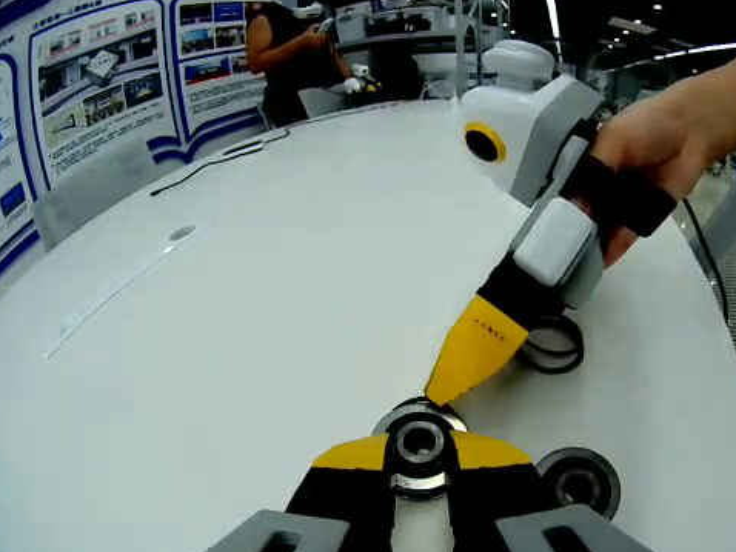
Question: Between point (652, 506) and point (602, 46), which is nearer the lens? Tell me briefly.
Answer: Between point (602, 46) and point (652, 506), the lens is nearest to point (652, 506).

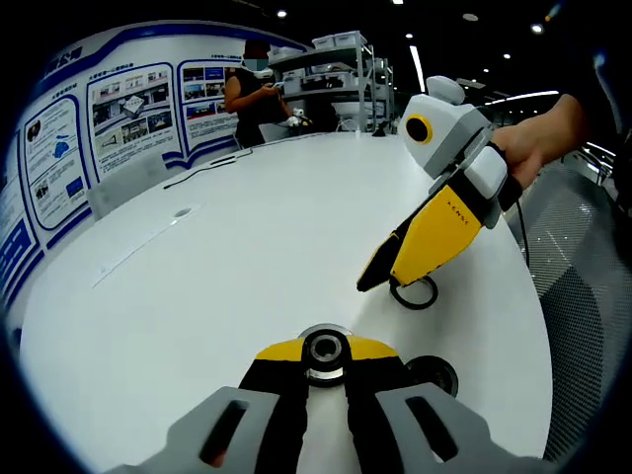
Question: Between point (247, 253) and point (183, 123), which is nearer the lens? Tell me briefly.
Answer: Between point (183, 123) and point (247, 253), the lens is nearest to point (247, 253).

